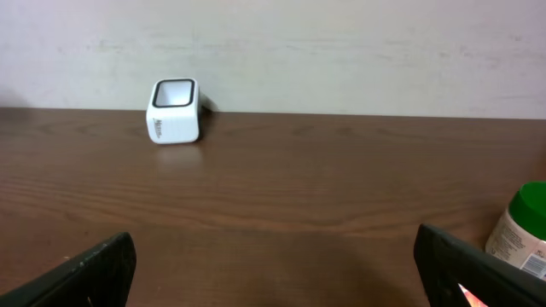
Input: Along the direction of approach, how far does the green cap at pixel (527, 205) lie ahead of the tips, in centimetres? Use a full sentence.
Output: Counting only the direction the gripper points, the green cap at pixel (527, 205) is ahead of the jaw tips by 13.1 centimetres.
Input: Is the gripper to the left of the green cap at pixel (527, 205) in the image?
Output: yes
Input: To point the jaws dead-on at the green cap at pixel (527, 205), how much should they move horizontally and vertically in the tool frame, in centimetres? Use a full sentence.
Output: To line the gripper up with the green cap at pixel (527, 205) in its own frame, it should move 22.6 centimetres to the right and 7.1 centimetres down.
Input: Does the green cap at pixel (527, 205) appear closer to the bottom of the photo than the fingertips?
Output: No.
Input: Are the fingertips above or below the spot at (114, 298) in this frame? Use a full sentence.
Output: The fingertips appear above the spot at (114, 298) in the frame.
